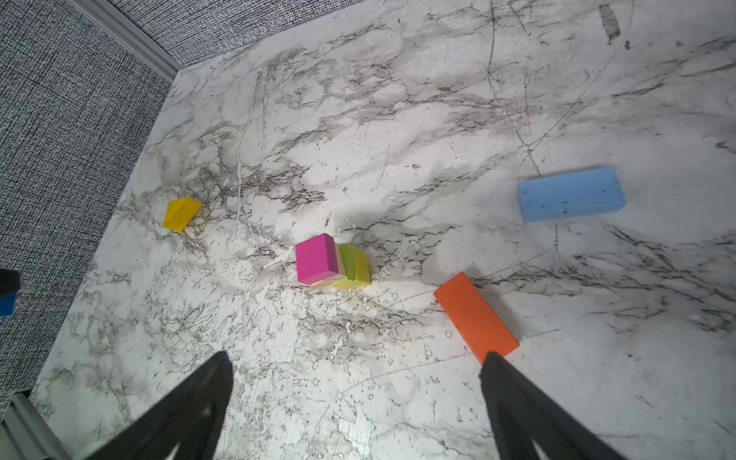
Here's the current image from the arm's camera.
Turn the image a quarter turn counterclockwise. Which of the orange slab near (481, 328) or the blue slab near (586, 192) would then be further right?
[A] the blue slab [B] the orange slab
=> B
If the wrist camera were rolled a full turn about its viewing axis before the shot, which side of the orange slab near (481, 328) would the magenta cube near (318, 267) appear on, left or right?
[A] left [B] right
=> A
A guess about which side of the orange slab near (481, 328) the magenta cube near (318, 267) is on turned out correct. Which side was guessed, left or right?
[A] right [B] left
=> B
